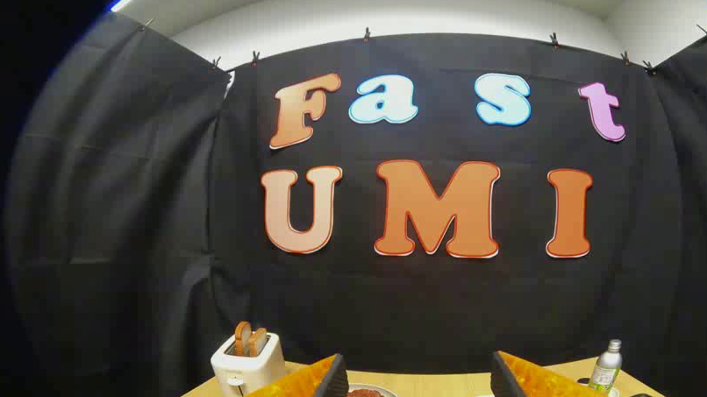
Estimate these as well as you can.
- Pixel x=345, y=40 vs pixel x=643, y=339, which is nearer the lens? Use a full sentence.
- From the camera's viewpoint, the closer of pixel x=345, y=40 and pixel x=643, y=339 is pixel x=643, y=339.
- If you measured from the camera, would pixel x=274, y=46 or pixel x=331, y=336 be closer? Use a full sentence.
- Comparing pixel x=274, y=46 and pixel x=331, y=336, the smaller distance from the camera belongs to pixel x=331, y=336.
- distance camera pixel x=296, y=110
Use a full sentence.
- The range from the camera to pixel x=296, y=110 is 97.2 cm.
